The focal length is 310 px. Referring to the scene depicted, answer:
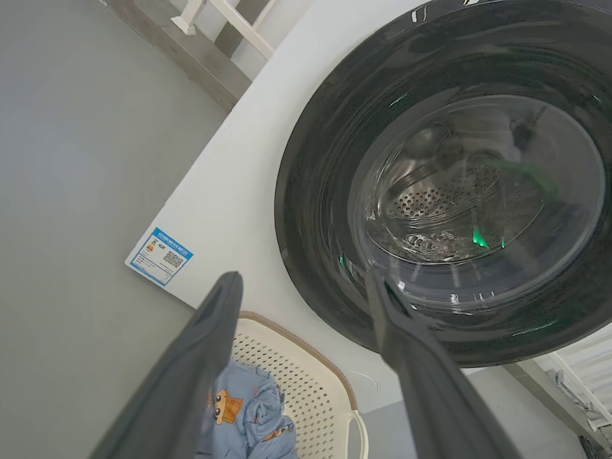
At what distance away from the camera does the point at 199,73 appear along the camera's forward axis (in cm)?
87.4

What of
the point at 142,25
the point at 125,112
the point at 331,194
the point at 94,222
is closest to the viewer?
the point at 331,194

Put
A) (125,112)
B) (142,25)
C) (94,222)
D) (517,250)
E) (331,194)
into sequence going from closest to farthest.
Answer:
(331,194), (517,250), (94,222), (125,112), (142,25)

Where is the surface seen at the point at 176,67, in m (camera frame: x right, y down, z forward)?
(-0.379, -0.472, 0.909)

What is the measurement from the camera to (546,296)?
1.320 ft

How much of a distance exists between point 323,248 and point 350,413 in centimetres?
29.8

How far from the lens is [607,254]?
359mm

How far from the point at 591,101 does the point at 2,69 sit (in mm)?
887

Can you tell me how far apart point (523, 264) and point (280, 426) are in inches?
16.17

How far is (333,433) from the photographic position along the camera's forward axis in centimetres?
50.5

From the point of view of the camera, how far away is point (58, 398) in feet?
1.24

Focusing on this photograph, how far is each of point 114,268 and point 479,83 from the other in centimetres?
56.1

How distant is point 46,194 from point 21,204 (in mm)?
40

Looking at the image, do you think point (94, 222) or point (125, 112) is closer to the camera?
point (94, 222)

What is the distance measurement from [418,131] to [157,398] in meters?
0.34

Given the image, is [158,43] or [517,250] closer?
[517,250]

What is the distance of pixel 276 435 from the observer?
44.6 cm

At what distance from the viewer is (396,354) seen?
0.08m

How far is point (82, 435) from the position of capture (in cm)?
37.5

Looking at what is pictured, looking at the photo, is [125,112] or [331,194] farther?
[125,112]

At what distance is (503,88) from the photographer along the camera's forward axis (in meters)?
0.30

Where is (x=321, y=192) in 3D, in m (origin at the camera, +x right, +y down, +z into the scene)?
(0.017, -0.040, 0.350)

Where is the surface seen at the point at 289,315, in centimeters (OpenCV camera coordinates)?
(-2.6, 14.2, 52.1)
